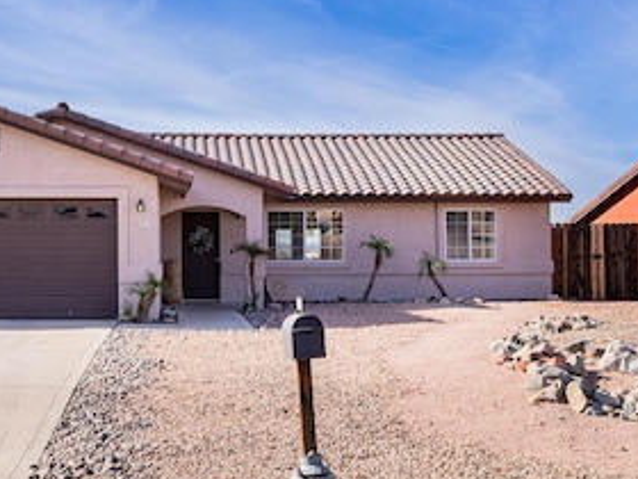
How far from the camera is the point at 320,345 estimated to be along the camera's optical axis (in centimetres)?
562

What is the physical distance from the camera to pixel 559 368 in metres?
9.73

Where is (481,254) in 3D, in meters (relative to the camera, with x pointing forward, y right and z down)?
(22.59, 4.26, 0.42)

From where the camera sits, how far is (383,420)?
8.50 meters

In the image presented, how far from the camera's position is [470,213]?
22636mm

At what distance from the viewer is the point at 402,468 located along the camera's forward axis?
277 inches

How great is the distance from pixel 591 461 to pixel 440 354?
4418 mm

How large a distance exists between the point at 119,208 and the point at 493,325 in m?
7.33

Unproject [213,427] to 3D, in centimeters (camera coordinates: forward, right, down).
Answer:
(804, -104, 184)

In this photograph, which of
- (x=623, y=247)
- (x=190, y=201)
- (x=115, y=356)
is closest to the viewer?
(x=115, y=356)

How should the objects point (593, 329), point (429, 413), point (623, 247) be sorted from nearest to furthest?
point (429, 413) < point (593, 329) < point (623, 247)

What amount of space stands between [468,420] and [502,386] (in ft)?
3.94

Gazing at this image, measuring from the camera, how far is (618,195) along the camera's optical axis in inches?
1146

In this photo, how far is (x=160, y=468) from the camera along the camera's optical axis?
22.6ft

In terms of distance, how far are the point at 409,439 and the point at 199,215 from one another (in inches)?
534

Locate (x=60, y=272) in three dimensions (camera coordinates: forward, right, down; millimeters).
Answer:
(15881, -5030, 646)

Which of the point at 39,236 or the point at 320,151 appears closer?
the point at 39,236

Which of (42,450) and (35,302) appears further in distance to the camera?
(35,302)

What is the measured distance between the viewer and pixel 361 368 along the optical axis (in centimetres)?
1116

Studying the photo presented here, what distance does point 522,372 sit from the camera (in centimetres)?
1006

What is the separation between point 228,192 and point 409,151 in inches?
298

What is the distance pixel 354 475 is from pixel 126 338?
718 cm

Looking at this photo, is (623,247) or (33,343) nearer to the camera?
(33,343)
